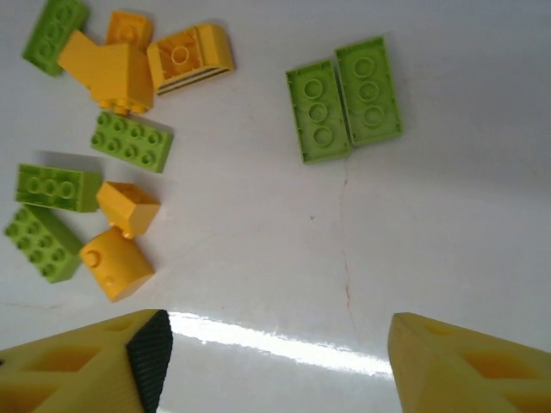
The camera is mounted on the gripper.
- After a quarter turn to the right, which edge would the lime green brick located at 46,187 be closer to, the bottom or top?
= top
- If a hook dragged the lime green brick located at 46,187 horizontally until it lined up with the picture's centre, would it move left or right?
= right
